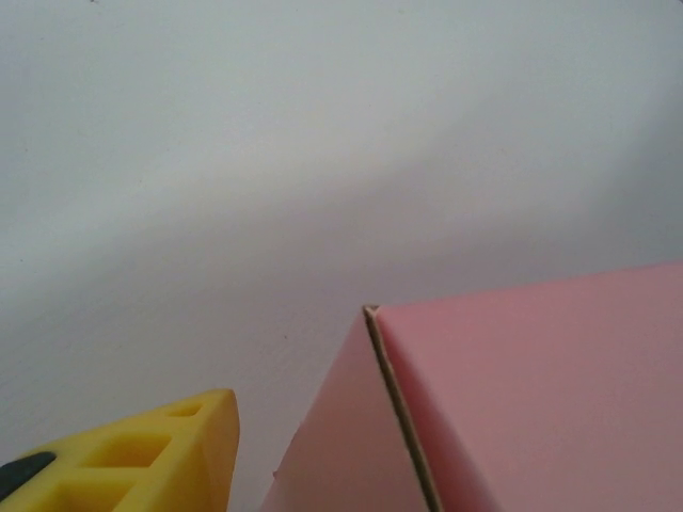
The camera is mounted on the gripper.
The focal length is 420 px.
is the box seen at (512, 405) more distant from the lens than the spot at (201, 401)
no
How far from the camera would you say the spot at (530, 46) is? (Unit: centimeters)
30
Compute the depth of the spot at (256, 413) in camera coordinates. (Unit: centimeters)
13
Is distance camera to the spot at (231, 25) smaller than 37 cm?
yes
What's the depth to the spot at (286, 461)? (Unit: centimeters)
12
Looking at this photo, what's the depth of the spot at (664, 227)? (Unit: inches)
10
